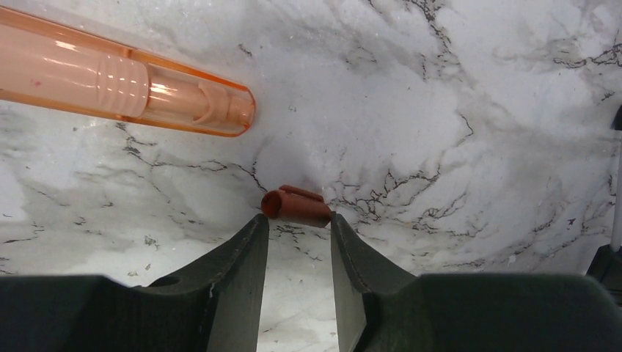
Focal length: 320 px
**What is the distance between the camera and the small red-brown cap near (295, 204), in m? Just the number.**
0.139

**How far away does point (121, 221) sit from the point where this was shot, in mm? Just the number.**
135

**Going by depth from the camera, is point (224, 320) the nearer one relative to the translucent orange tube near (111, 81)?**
yes

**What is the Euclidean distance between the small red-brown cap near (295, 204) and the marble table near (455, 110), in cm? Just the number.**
8.8

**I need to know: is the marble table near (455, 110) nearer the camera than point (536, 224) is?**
yes

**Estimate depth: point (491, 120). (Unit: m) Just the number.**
0.159

